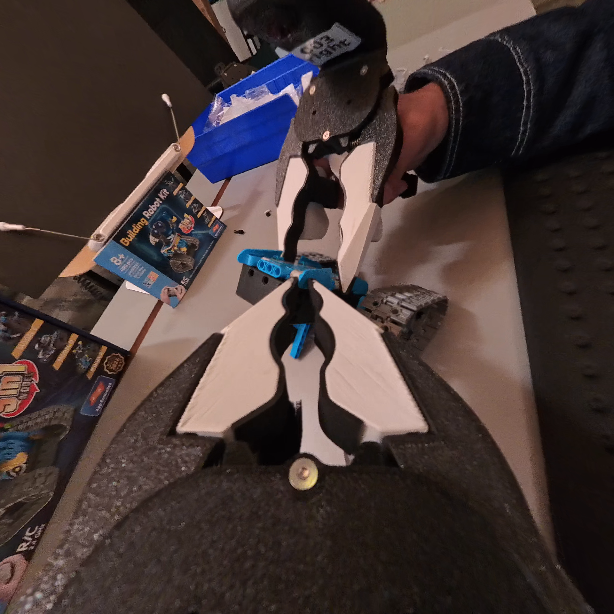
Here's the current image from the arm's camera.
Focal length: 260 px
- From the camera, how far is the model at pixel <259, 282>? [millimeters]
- Maybe 173 mm.
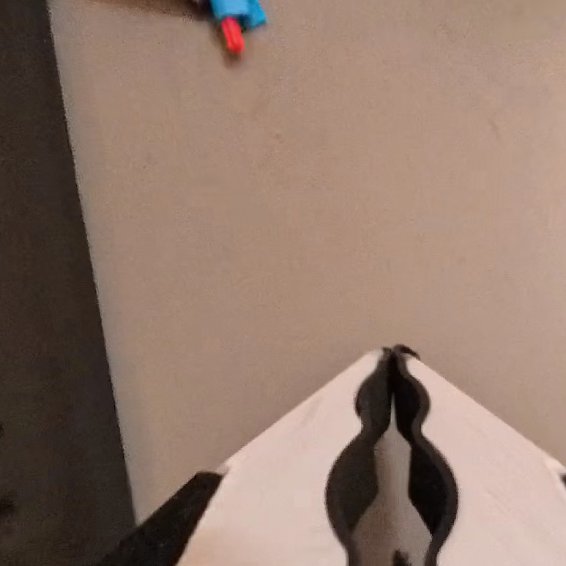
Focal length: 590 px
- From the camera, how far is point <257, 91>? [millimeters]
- Maybe 201 mm.
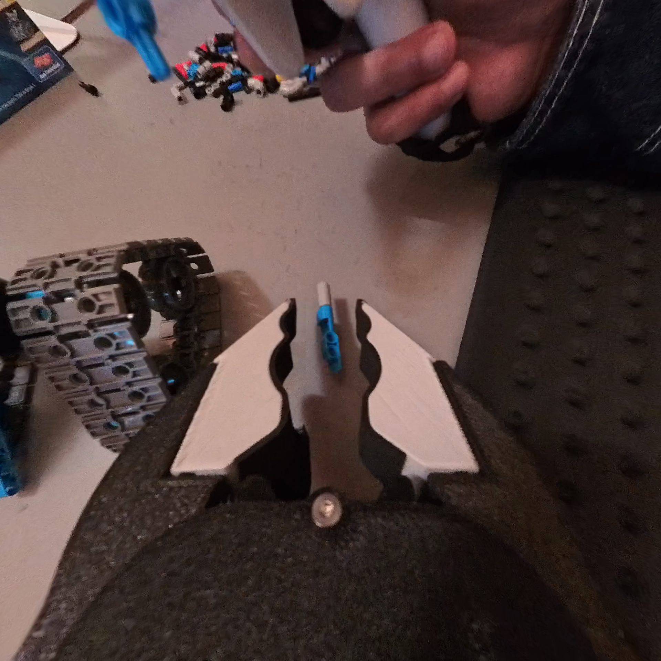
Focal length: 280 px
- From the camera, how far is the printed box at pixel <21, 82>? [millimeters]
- Maybe 264 mm.
